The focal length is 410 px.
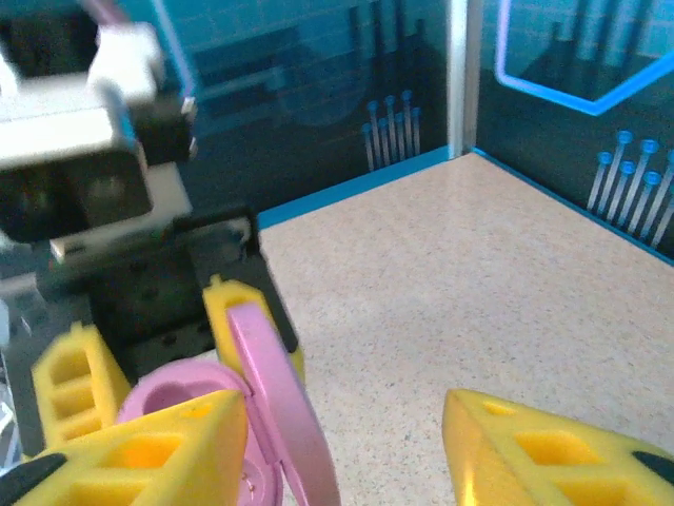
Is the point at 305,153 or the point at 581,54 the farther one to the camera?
the point at 305,153

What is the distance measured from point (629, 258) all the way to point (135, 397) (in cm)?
63.7

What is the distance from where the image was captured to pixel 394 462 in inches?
16.03

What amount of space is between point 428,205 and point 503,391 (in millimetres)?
375

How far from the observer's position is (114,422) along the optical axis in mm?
120

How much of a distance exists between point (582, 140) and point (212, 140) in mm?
603

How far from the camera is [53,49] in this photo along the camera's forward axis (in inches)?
6.39

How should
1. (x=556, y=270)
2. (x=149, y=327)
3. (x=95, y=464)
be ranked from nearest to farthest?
(x=95, y=464)
(x=149, y=327)
(x=556, y=270)

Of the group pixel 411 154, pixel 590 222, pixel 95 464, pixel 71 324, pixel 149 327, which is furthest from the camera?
pixel 411 154

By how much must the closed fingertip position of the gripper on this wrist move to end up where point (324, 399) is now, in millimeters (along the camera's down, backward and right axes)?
(128, -380, -17)

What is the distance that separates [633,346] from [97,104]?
55.0 centimetres

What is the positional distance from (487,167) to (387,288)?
374mm

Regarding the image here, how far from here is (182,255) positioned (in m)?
0.159

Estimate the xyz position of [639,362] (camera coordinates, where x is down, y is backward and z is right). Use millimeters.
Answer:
(114, -445, 329)

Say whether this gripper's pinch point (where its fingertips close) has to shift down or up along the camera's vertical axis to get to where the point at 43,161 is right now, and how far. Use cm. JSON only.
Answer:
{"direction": "up", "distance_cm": 5.7}

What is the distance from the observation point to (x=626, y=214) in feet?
1.978

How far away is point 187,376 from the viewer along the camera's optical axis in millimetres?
125

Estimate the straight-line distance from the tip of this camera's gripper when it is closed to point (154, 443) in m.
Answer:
0.040

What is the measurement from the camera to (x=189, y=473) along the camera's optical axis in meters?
0.061

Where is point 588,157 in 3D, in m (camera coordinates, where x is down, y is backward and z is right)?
(-0.154, -0.631, 0.386)

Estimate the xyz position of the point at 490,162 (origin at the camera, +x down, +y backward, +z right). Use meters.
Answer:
(-0.186, -0.810, 0.299)

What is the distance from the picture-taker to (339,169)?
842 mm

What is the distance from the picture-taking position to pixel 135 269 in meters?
0.151

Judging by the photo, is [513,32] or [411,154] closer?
[513,32]

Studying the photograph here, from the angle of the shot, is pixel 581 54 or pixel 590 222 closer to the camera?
pixel 581 54

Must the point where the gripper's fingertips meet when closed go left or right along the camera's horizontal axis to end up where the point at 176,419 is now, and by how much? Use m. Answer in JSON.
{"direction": "left", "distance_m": 0.031}

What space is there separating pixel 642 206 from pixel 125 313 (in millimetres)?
665
